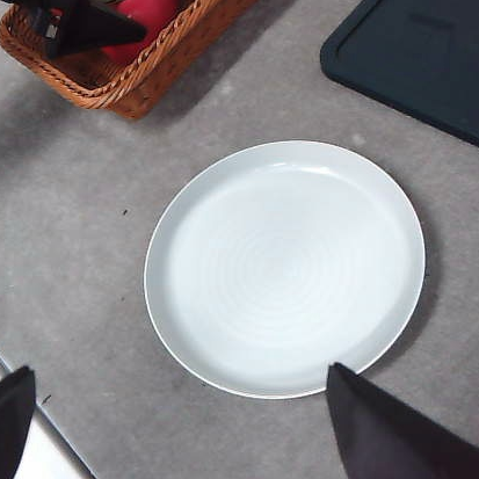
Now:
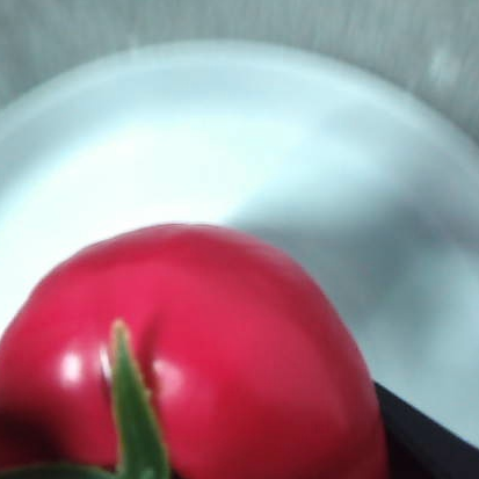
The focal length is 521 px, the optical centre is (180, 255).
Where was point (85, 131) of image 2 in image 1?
[224, 179]
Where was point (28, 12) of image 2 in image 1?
[197, 147]
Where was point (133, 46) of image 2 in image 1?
[239, 151]
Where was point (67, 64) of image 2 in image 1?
[214, 161]
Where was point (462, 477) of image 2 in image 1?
on the gripper
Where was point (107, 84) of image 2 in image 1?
[232, 160]
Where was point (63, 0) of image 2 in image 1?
[210, 140]
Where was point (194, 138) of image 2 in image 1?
[266, 175]
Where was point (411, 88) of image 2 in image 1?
[347, 146]
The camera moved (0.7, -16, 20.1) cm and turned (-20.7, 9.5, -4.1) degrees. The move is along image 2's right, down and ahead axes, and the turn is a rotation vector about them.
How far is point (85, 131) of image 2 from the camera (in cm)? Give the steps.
Match in image 1: (224, 179)
Lens distortion: small
With the camera's turn undone = (224, 179) rotated by (20.7, -9.5, 4.1) degrees = (150, -33)
Parallax in y = -33 - 131 = -164 px
Pixels from centre = -33 - 255 = -288 px
Depth = (focal length * move down - pixels from centre * move ahead) / parallax = (521 * (-16) - (-288) * 20.1) / (-164) = (-8336 - (-5788.8)) / (-164) = -2547.2 / (-164) = 15.5 cm
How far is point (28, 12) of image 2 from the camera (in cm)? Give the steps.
Match in image 1: (197, 147)
Lens distortion: small
With the camera's turn undone = (197, 147) rotated by (20.7, -9.5, 4.1) degrees = (122, -79)
Parallax in x = 122 - 28 = 94 px
Pixels from centre = 122 - 180 = -58 px
Depth = (focal length * move right - pixels from centre * move ahead) / parallax = (521 * 0.7 - (-58) * 20.1) / 94 = (364.7 - (-1165.8)) / 94 = 1530.5 / 94 = 16.3 cm
